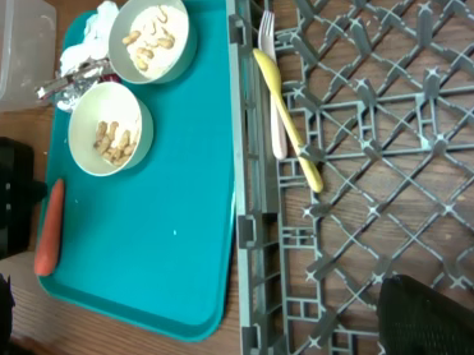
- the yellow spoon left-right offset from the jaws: 2.8 inches to the right.
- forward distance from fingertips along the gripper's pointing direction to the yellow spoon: 13.3 inches.
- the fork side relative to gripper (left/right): Right.
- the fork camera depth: 17.5 inches.
